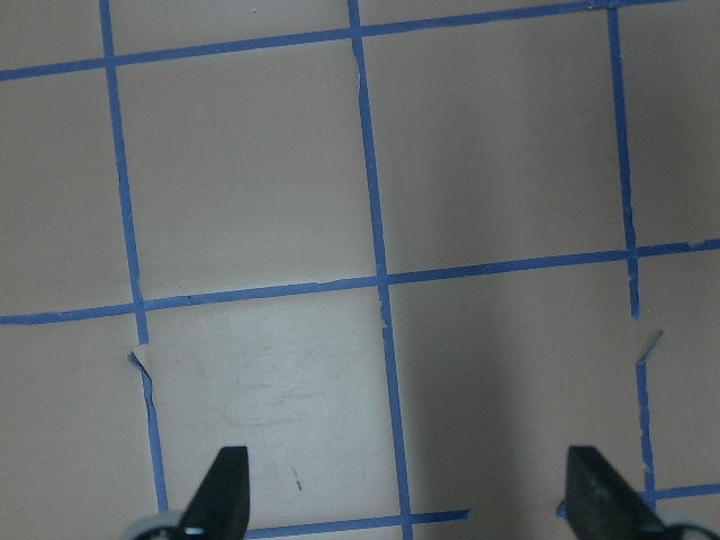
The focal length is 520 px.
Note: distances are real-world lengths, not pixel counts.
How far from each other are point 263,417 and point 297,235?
0.184 meters

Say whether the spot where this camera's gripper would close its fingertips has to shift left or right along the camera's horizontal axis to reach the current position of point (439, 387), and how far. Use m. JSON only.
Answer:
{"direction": "right", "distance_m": 0.063}

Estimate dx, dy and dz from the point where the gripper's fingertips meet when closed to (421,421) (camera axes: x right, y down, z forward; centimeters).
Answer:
(4.5, 9.0, 35.5)

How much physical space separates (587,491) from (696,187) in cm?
47.4

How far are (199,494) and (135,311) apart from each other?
43.9cm

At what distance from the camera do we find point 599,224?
19.82 inches

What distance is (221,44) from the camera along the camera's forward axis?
503 mm

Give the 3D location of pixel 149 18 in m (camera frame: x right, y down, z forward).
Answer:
(-0.207, -0.245, 0.503)

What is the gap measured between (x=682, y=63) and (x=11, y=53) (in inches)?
25.51

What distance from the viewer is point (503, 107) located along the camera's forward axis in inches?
19.70

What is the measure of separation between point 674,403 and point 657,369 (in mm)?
38

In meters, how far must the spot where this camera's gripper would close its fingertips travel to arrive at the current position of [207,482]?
0.062

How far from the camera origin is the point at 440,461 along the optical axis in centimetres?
51.7

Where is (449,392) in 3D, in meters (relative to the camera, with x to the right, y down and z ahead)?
(0.085, 0.118, 0.514)

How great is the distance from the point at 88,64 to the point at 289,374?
0.360m

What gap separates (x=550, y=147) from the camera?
0.501 metres

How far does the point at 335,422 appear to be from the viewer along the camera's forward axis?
20.38 inches

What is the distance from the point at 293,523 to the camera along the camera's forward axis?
0.523m

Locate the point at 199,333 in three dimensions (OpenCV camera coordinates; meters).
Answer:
(-0.161, 0.061, 0.516)

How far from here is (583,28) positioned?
49.6cm

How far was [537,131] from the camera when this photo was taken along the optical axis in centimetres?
50.1

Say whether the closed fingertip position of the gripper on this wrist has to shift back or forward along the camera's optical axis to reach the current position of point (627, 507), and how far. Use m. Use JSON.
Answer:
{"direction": "back", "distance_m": 0.048}
